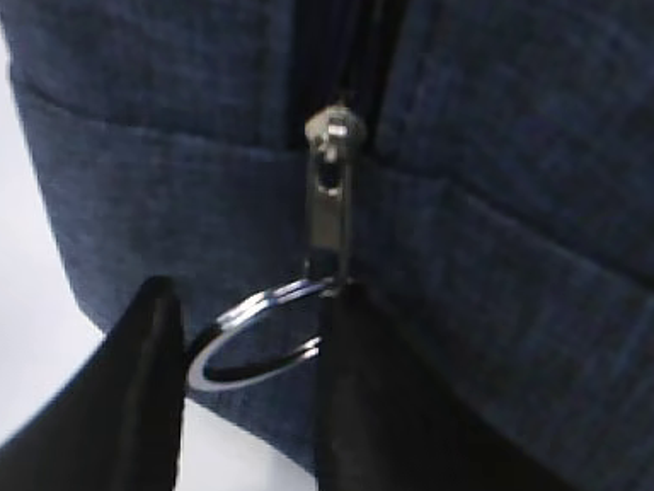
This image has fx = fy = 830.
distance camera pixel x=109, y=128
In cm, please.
Depth: 10.9 centimeters.
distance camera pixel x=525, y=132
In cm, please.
Depth: 8.5 centimeters.
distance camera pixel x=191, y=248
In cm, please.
Depth: 12.4 centimeters.
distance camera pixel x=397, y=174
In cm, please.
Depth: 9.9 centimeters.
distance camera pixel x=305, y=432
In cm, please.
Depth: 15.9 centimeters.
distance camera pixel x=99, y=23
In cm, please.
Depth: 9.3 centimeters.
